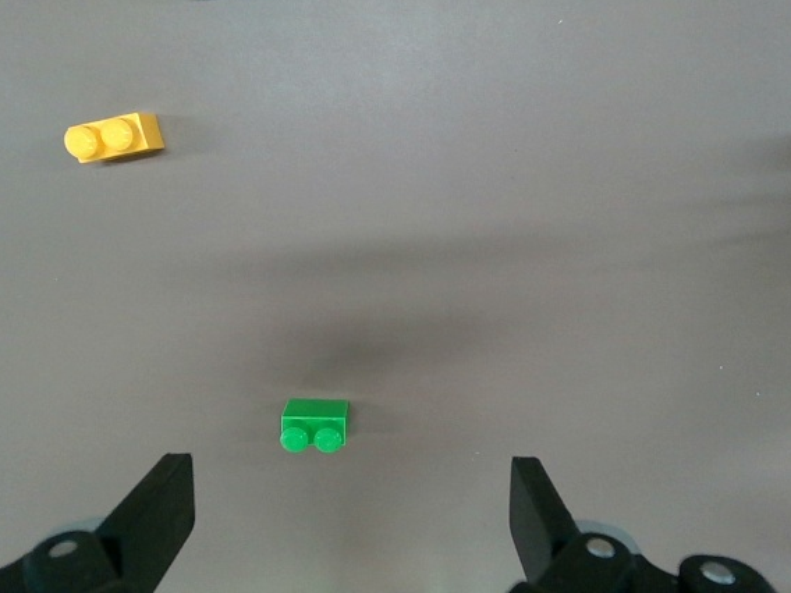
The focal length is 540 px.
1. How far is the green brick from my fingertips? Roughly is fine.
The gap is 39 cm.
